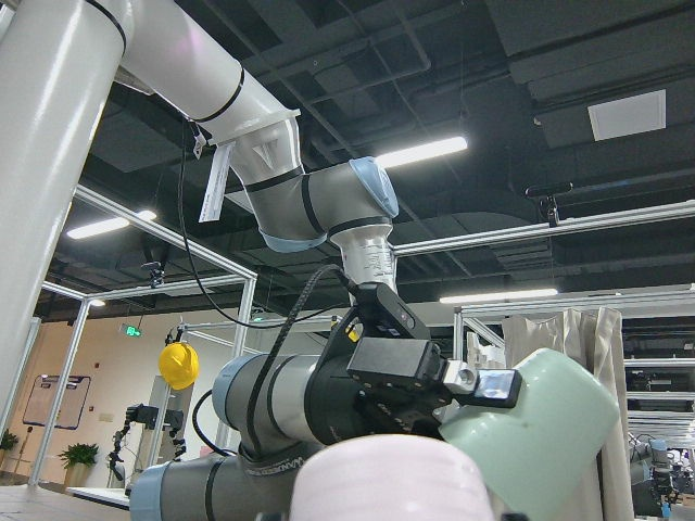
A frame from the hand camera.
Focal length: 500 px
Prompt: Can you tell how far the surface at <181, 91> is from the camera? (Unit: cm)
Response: 74.6

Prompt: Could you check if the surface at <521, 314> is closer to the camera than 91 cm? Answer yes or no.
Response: no

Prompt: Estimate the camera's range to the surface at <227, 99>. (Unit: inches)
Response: 31.0

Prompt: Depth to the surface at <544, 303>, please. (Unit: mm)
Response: 1968

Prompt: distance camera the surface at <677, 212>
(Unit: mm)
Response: 1262

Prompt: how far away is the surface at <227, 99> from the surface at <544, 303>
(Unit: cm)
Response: 157.8

